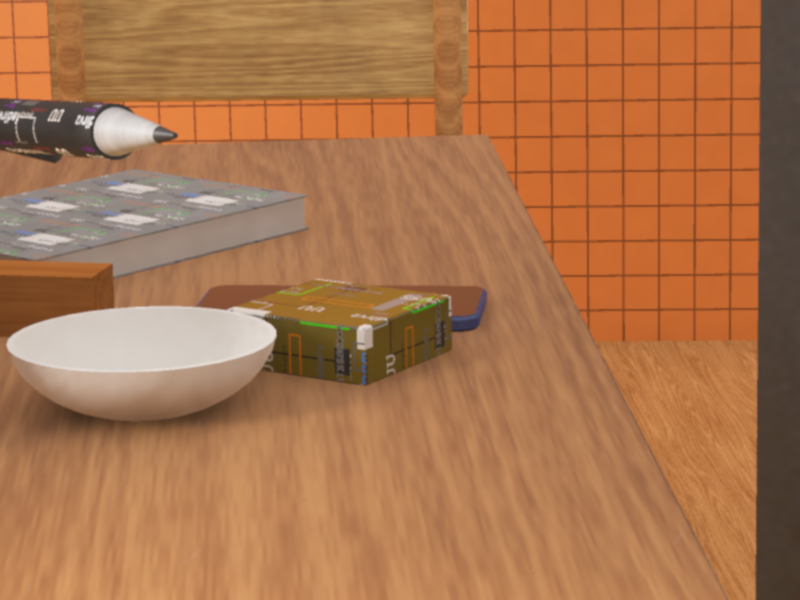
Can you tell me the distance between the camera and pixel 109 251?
1.568 m

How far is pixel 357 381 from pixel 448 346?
75mm

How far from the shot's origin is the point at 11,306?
1.439m

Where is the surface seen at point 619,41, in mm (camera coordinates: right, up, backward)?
(312, 367, -3970)

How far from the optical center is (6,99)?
83.8cm

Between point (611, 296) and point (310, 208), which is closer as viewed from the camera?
point (310, 208)

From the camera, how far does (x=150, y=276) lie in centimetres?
157.5

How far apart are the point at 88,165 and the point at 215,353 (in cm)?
59.9

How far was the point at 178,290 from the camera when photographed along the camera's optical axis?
5.050 feet

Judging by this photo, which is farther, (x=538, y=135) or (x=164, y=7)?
(x=538, y=135)

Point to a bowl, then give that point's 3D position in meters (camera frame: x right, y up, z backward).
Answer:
(142, 350), at (-0.125, -0.024, -1.352)

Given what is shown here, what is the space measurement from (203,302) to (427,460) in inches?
11.64

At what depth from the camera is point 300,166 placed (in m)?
1.895

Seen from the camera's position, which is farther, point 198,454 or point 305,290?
point 305,290

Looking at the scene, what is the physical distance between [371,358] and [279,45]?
4.907 feet

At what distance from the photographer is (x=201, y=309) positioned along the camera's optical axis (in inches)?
53.27

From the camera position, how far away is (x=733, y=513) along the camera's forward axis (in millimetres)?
3264

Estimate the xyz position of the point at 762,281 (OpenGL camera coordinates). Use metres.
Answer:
(0.264, 0.013, -2.034)
